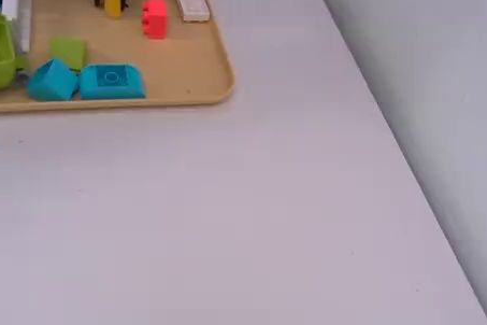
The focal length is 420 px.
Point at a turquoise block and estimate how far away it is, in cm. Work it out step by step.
Position in the image: (102, 81)
Opposite edges: (80, 82), (142, 82)
Size in the image = 142 - 80 = 62 px
Real size ≈ 5.9 cm
Depth = focal length · real size / size in the image = 420 · 5.9 / 62 = 40.0 cm
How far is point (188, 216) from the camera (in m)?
0.381
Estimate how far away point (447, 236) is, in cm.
45.4
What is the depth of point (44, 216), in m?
0.354
